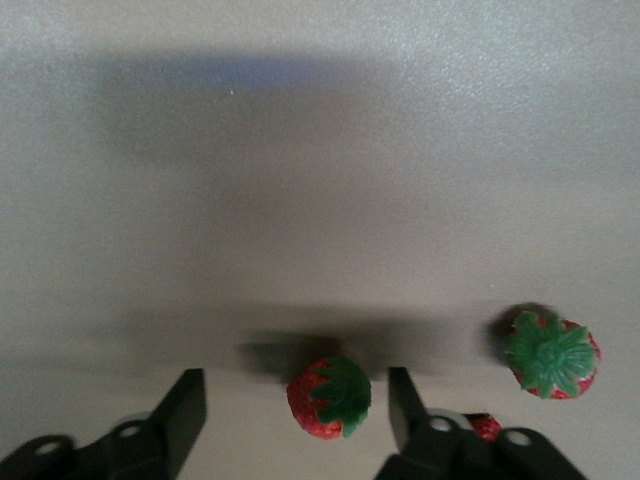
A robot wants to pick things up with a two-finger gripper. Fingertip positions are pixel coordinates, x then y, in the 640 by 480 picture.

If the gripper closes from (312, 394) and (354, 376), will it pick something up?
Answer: No

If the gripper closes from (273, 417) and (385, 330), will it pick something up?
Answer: Yes

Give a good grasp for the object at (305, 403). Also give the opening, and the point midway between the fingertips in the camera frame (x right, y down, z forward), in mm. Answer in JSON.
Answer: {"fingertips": [[286, 405], [383, 364]], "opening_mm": 47, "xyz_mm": [4, 61, 163]}

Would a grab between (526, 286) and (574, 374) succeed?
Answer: Yes

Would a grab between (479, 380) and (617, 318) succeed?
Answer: Yes

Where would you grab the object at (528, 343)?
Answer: [[480, 373], [601, 302]]

